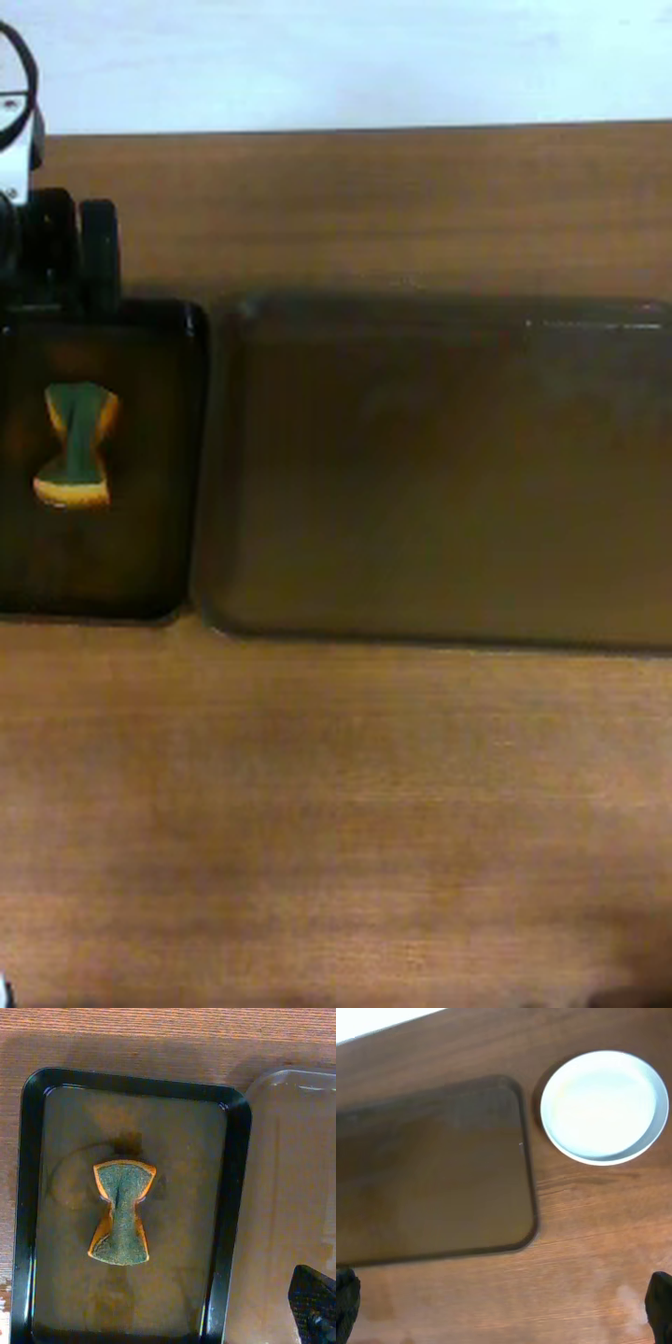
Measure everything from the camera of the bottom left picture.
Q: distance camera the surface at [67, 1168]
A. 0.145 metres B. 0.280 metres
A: B
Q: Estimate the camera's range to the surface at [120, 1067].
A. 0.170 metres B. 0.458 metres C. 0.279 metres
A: C
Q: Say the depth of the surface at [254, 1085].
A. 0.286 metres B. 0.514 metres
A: A
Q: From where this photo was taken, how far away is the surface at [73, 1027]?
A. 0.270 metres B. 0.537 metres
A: A
